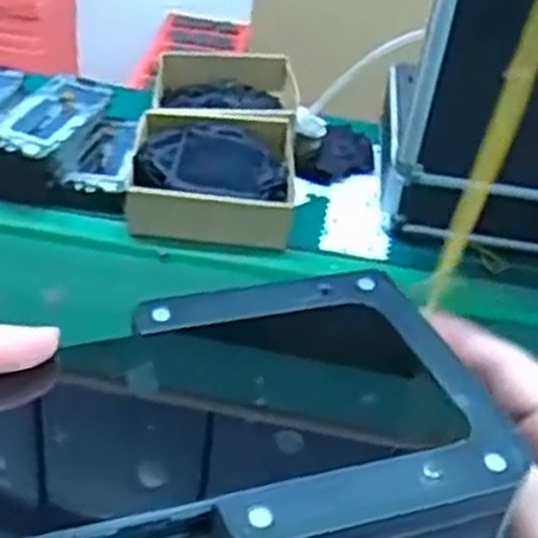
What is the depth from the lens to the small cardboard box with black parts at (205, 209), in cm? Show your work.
Opposite edges: (127, 183), (294, 183)
Actual size across the line of sight: about 17.6 cm
Size in the image = 294 - 127 = 167 px
Focal length: about 890 px
Distance = focal length * actual size / size in the image = 890 * 17.6 / 167 = 93.8 cm
